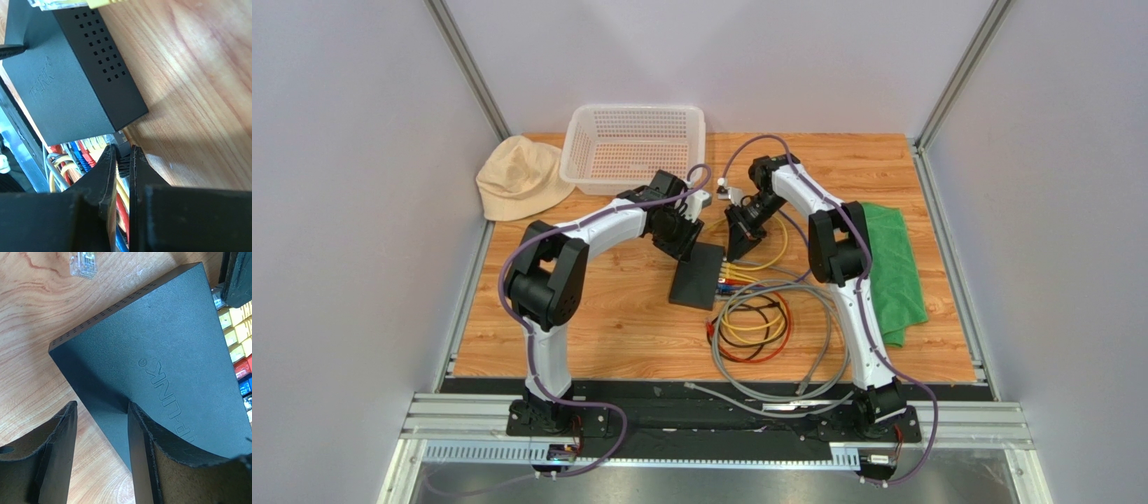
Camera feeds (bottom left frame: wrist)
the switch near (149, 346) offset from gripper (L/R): Right: 29 millimeters
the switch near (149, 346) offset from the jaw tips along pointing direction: 23 millimeters
